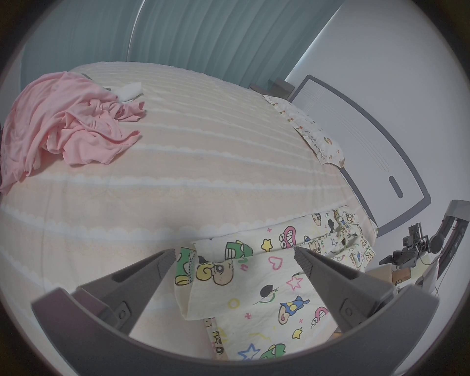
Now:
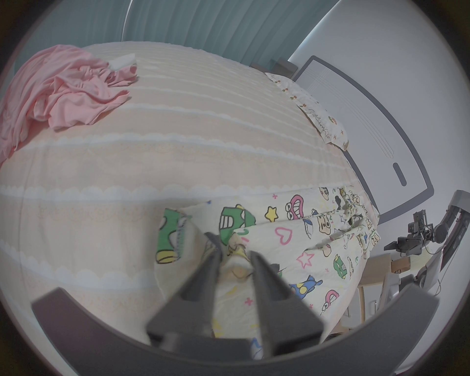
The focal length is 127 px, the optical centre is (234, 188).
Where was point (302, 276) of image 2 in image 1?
[291, 297]
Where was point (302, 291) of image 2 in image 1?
[292, 309]
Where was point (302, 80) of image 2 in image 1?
[298, 100]
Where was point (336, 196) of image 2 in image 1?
[329, 220]
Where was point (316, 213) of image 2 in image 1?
[308, 239]
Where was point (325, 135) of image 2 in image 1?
[321, 156]
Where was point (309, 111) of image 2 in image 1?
[305, 133]
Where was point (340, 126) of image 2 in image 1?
[336, 145]
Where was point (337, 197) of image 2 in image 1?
[330, 220]
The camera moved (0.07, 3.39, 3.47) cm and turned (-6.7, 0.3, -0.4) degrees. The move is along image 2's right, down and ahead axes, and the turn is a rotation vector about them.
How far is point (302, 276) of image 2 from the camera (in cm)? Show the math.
Same point in image 1: (291, 297)
Lens distortion: too large to triangulate
Depth ≈ 11.3 cm
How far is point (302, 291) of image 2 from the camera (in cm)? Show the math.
Same point in image 1: (292, 309)
Lens distortion: too large to triangulate
Depth ≈ 10.9 cm
